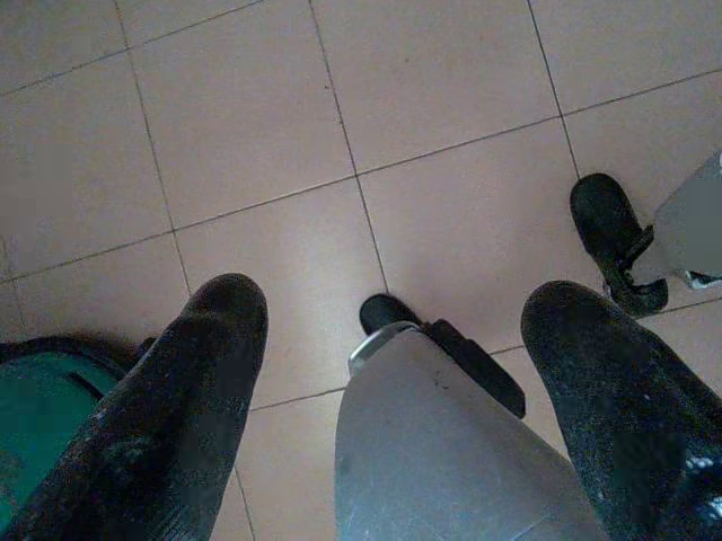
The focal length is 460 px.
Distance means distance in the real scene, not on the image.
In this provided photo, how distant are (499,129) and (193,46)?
457mm

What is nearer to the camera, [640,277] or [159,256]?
[640,277]

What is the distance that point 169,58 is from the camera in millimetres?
670

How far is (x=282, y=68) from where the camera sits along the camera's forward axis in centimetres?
64.8

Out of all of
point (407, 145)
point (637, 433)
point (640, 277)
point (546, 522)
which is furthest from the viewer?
point (407, 145)

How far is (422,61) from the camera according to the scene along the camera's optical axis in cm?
62.3

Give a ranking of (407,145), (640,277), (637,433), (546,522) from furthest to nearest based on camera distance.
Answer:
(407,145)
(640,277)
(546,522)
(637,433)

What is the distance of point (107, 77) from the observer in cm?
68.6

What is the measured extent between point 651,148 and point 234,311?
677 millimetres

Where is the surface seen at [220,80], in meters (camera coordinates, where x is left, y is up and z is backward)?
(0.211, 0.273, -0.660)

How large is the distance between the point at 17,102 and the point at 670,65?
951mm

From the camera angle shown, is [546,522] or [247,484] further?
[247,484]

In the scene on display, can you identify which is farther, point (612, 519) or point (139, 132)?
point (139, 132)

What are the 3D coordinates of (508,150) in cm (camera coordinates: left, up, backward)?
(-19.3, 16.0, -61.7)

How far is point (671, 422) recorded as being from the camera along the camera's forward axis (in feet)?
0.201

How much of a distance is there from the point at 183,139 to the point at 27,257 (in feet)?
1.044

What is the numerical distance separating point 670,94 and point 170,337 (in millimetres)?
716

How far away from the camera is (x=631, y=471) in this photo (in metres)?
0.067

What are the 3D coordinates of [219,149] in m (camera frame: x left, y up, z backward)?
(0.213, 0.173, -0.663)

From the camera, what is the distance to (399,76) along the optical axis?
0.628 meters

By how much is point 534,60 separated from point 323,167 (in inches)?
12.48

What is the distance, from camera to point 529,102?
0.611m

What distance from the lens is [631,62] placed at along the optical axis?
1.957ft
